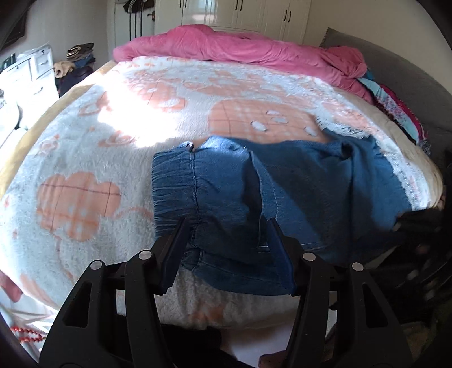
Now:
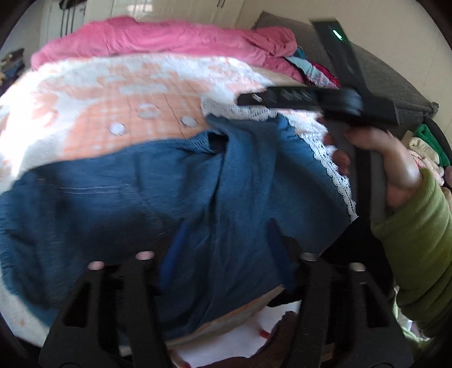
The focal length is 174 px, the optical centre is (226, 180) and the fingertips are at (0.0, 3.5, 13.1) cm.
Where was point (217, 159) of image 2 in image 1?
[349, 162]
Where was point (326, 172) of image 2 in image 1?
[400, 185]
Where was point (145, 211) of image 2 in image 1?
[315, 189]
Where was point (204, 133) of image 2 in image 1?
[338, 142]
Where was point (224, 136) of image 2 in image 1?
[348, 146]
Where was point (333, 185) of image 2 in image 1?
[404, 196]
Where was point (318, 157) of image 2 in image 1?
[395, 173]
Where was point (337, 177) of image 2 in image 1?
[408, 190]
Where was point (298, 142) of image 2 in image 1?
[383, 159]
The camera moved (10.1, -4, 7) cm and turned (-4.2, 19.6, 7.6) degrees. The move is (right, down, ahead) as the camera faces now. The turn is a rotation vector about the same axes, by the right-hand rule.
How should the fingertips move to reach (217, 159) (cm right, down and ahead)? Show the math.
In image 1: (349, 162)
Lens distortion: too large to triangulate
Estimated depth ≈ 19.2 cm
Right of the camera = (x − centre x) × depth / focal length = (217 − 226) × 19.2 / 174 = -1.0 cm
Down from the camera = (y − centre y) × depth / focal length = (159 − 180) × 19.2 / 174 = -2.3 cm
From the fingertips = (right, down, depth) − fingertips = (-1.0, -2.3, 19.2) − (0.0, 3.5, 13.1) = (-1.0, -5.8, 6.1) cm
Between the fingers? no
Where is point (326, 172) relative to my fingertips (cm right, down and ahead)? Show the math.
In image 1: (400, 185)
Lens distortion: too large to triangulate
Estimated depth ≈ 27.2 cm
Right of the camera ≈ 17.7 cm
Down from the camera ≈ -1.5 cm
From the fingertips = (right, down, depth) − fingertips = (17.7, -1.5, 27.2) − (0.0, 3.5, 13.1) = (17.7, -5.0, 14.1) cm
Between the fingers? no
